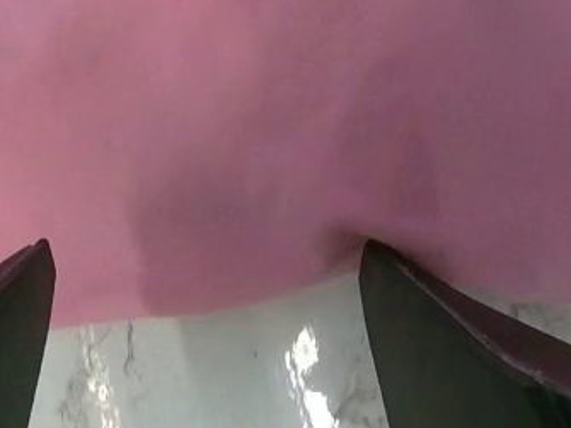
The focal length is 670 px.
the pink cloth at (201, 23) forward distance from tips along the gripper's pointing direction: 5.5 centimeters
